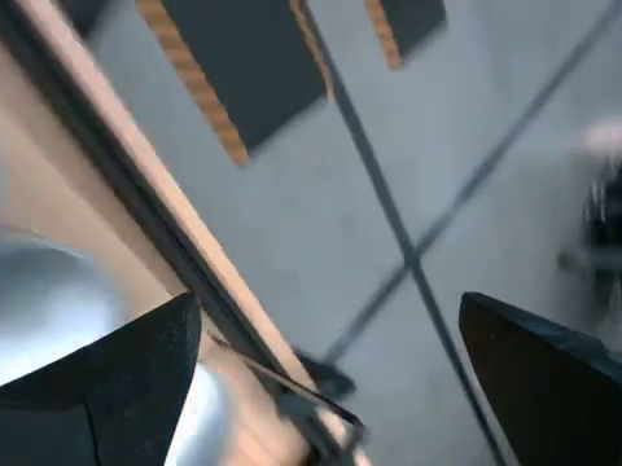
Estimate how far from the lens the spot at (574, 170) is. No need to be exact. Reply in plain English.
From the viewpoint of this photo, the spot at (574, 170) is 2.8 metres away.
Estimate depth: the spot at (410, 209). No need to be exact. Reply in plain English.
Measured from the camera, the spot at (410, 209) is 1.8 metres away.
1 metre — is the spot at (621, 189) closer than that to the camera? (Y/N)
N.
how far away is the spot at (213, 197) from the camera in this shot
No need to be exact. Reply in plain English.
The camera sees the spot at (213, 197) at a depth of 1.2 metres.
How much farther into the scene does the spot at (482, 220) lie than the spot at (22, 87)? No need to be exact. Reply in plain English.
The spot at (482, 220) sits deeper in the scene than the spot at (22, 87), by 1.9 metres.
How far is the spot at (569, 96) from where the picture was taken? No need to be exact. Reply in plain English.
The spot at (569, 96) is at a depth of 2.7 metres.
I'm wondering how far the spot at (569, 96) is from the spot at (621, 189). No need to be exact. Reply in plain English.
The estimated distance from the spot at (569, 96) to the spot at (621, 189) is 1.0 metres.
